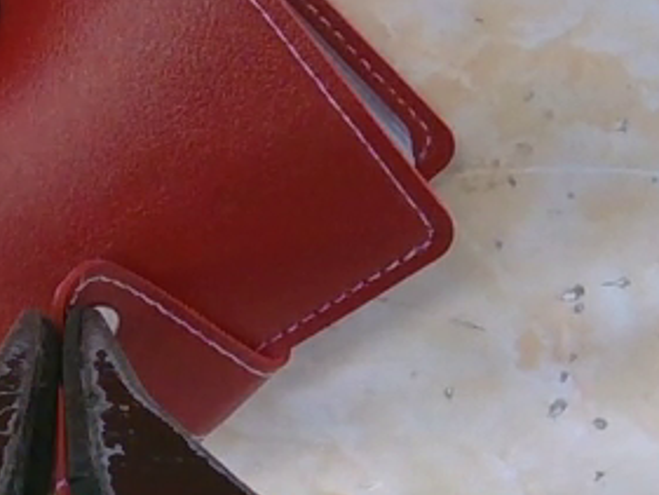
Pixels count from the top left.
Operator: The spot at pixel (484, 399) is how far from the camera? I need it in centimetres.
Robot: 19.0
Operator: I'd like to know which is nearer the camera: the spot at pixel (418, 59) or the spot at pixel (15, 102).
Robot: spot at pixel (15, 102)
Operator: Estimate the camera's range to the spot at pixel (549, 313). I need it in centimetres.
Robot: 18.5
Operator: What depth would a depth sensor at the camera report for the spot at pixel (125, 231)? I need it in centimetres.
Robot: 14.9
